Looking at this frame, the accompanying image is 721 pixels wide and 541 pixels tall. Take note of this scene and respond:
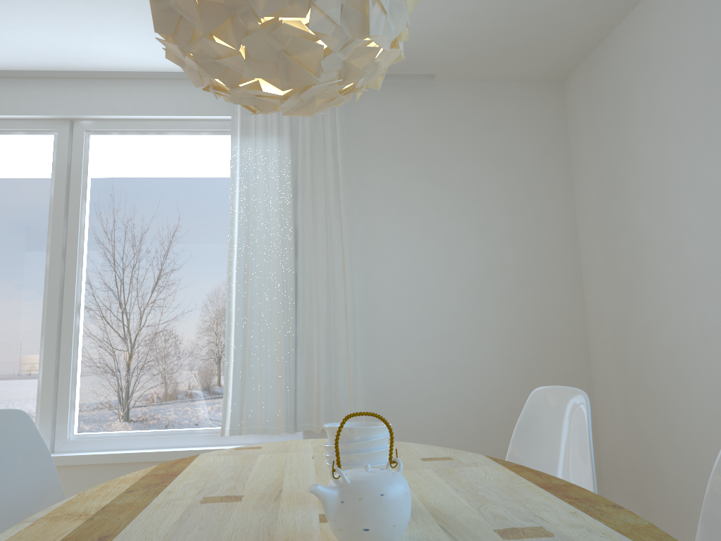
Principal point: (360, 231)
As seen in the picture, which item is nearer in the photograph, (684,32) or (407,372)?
(684,32)

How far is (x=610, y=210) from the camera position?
135 inches

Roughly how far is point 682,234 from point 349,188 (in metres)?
1.78

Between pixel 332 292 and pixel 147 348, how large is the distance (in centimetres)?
111

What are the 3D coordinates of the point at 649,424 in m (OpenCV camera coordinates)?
(1.42, 0.95, 3.07)

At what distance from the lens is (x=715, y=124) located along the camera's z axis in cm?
256

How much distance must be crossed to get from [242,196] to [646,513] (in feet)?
8.89

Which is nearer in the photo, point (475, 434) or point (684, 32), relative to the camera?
point (684, 32)

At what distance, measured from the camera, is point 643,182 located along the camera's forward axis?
3.09 meters

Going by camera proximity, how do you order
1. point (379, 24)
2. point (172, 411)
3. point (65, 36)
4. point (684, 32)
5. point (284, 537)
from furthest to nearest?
point (172, 411), point (65, 36), point (684, 32), point (379, 24), point (284, 537)

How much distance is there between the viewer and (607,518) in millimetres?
1142

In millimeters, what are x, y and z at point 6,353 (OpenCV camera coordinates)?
(-1988, 690, 3502)

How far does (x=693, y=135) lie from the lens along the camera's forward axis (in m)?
2.69

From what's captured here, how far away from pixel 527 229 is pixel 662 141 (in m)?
1.06

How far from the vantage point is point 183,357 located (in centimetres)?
358

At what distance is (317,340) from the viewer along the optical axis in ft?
11.5

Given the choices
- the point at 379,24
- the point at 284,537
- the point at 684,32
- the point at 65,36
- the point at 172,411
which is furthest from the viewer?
the point at 172,411

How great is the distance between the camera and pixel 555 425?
2155 mm

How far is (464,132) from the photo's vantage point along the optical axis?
3898mm

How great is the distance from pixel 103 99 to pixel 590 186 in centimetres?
294

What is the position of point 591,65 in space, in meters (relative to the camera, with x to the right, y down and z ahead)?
(1.35, -0.97, 3.63)

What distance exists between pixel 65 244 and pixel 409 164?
2.10 metres

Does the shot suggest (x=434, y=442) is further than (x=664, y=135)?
Yes
